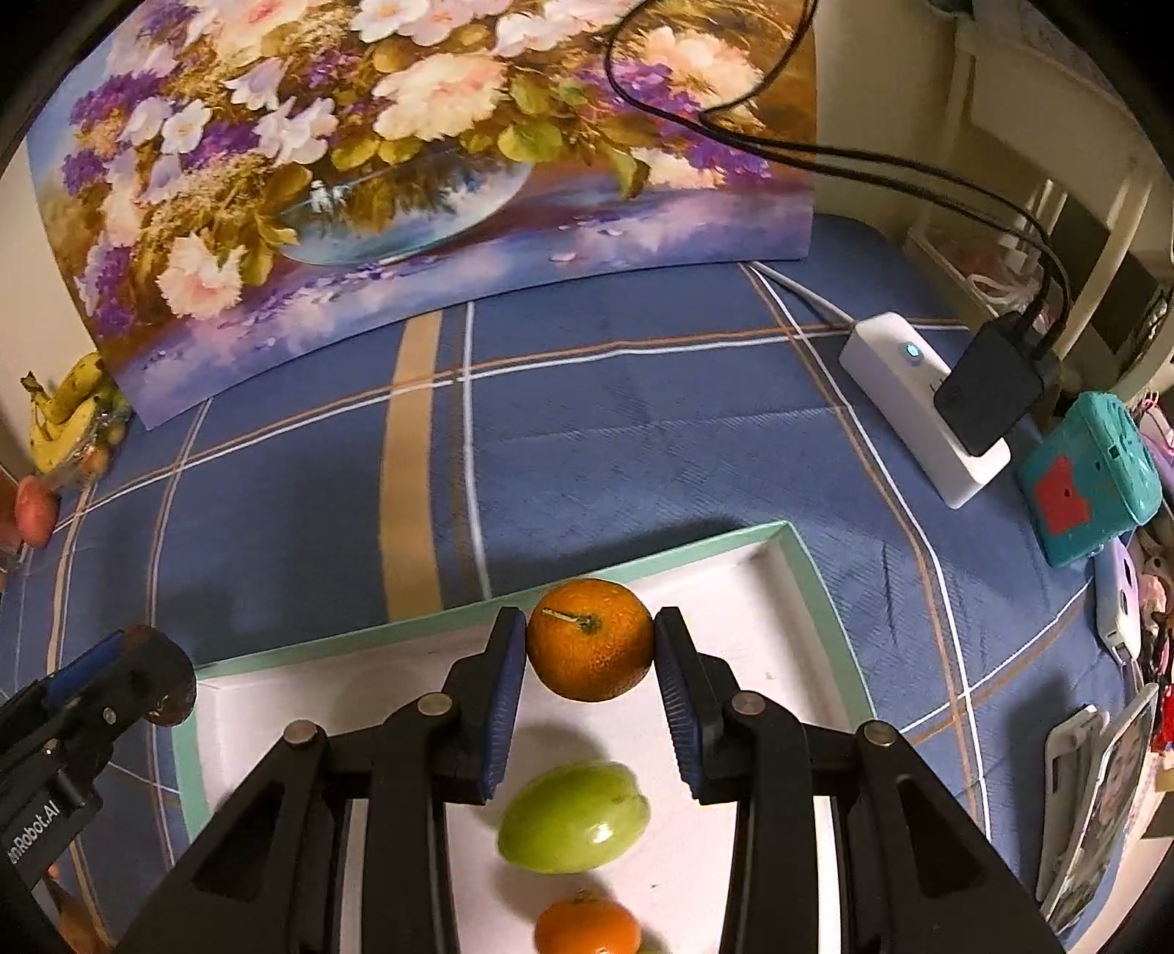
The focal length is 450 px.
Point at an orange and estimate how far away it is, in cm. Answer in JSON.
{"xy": [588, 634], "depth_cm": 10.6}
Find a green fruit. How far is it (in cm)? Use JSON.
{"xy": [585, 813], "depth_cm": 10.9}
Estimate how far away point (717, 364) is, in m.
0.228
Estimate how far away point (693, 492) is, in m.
0.192
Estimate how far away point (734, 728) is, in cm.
7.1
